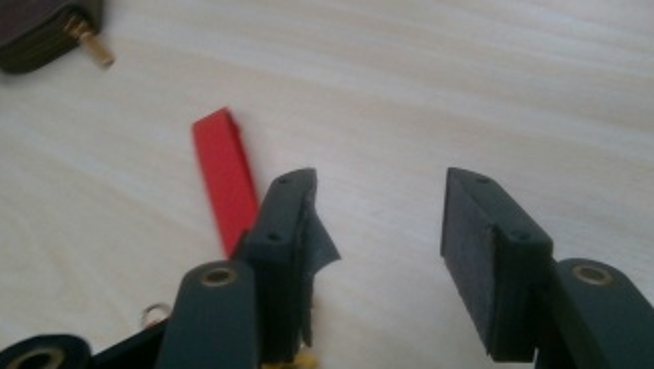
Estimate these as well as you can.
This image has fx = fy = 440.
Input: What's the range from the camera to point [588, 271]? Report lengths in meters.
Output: It's roughly 0.069 m from the lens.
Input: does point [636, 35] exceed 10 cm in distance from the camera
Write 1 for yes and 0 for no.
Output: 1
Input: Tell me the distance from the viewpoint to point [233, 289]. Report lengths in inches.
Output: Close to 2.6 in.
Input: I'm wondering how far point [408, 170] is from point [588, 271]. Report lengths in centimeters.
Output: Around 9.6 cm.
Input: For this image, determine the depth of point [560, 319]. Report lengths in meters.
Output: Roughly 0.064 m.
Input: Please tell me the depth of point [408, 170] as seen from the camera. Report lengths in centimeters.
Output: It's about 16.2 cm away.
